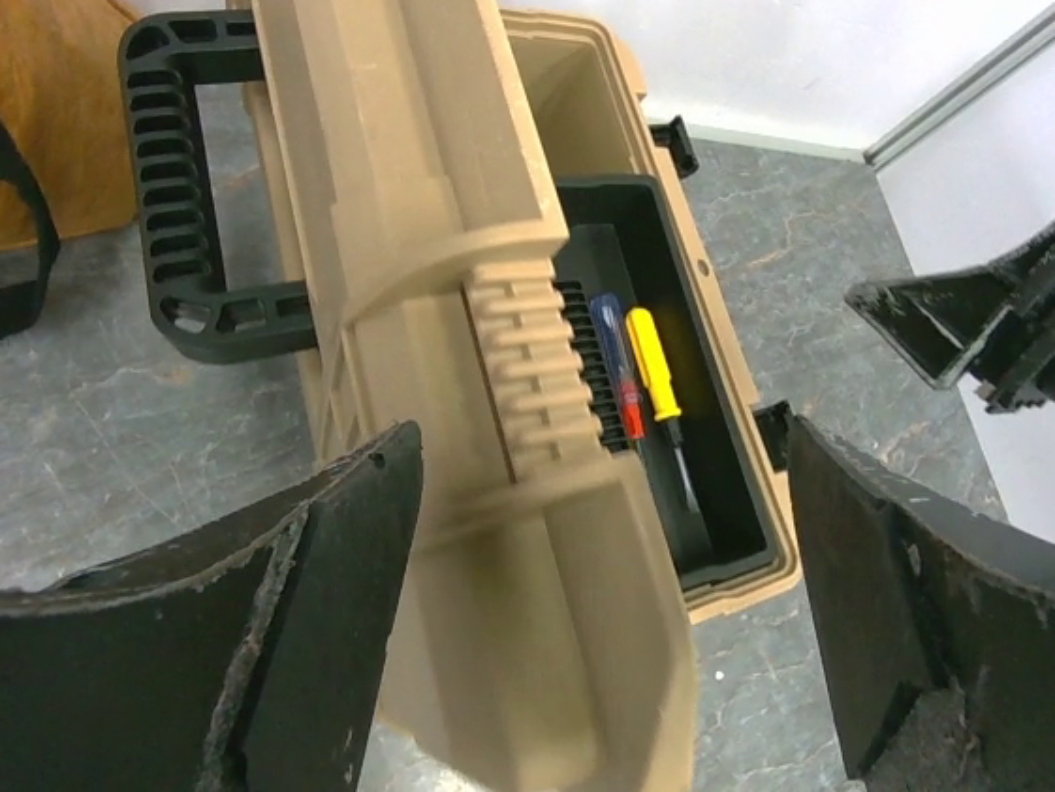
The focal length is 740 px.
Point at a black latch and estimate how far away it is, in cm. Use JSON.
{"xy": [670, 134], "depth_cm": 61.7}
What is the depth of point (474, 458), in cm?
16.0
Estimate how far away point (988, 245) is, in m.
0.925
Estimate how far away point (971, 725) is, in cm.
7.3
